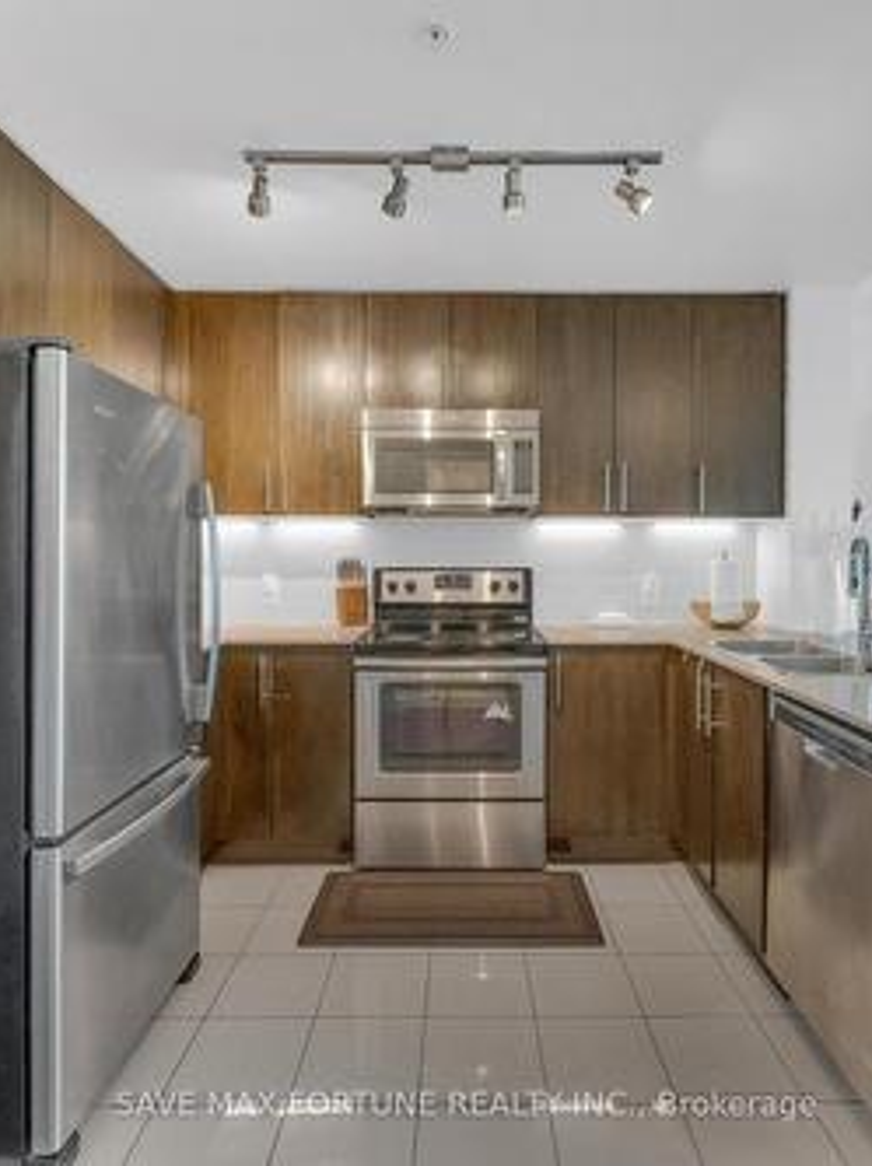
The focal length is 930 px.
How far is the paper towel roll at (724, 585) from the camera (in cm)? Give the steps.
Opposite edges: (726, 548), (726, 622)
Physical size ~ 33.4 cm
Apparent size = 622 - 548 = 74 px
Distance = focal length * physical size / apparent size = 930 * 33.4 / 74 = 419.8 cm
